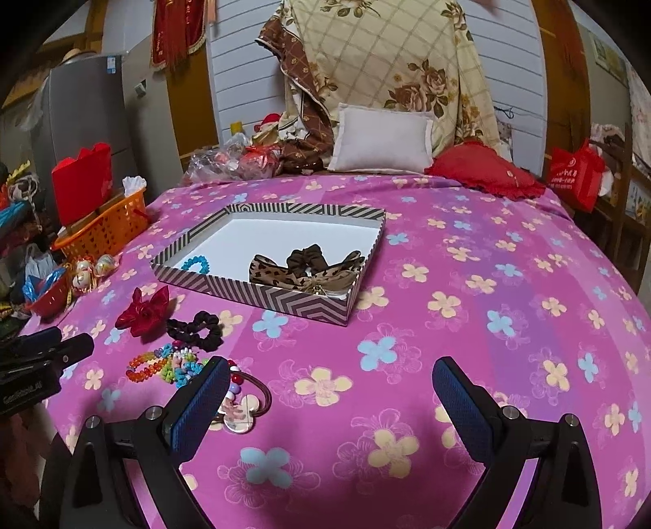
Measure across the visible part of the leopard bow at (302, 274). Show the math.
True size ≈ 12.0 cm
Endpoints: (249, 276), (359, 272)
Apparent size = √((359 - 249)² + (276 - 272)²) = 110 px
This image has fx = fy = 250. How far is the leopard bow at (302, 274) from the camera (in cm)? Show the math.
Depth = focal length × true size / apparent size = 250 × 12.0 / 110 = 27.3 cm
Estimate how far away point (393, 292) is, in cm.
28.5
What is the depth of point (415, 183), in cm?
57.1
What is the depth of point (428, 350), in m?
0.216
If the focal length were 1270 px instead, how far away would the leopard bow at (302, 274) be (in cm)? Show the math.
Depth = focal length × true size / apparent size = 1270 × 12.0 / 110 = 138.5 cm
